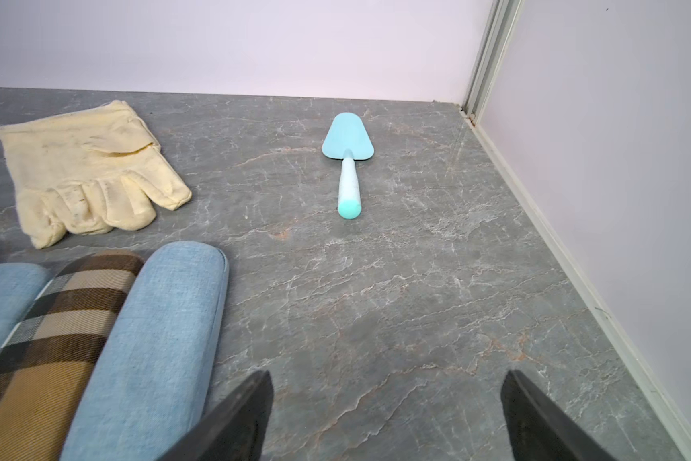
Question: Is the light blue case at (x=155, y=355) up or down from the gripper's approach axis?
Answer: To aim directly at the light blue case at (x=155, y=355), the end effector must shift, in its own frame, down.

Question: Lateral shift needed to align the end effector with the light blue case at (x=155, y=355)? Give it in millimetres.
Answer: Something like 158 mm to the left.

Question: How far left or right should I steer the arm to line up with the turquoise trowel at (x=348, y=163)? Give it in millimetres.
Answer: For the turquoise trowel at (x=348, y=163): 50 mm to the left.

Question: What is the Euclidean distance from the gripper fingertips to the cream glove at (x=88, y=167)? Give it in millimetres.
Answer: 442 mm from the fingertips.

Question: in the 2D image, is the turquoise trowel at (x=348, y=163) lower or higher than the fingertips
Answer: The turquoise trowel at (x=348, y=163) is higher in the 2D image.

